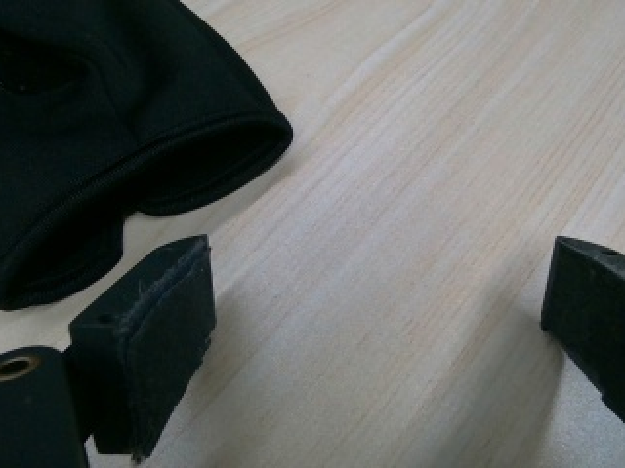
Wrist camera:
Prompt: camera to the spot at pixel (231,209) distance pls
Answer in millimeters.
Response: 121

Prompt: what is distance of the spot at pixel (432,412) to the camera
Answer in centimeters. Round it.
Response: 9

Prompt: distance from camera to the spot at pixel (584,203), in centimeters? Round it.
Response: 11

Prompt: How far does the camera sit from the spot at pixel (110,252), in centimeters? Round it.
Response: 11

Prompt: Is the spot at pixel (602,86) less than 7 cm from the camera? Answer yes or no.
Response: No.

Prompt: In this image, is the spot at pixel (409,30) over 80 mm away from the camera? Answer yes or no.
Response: Yes.

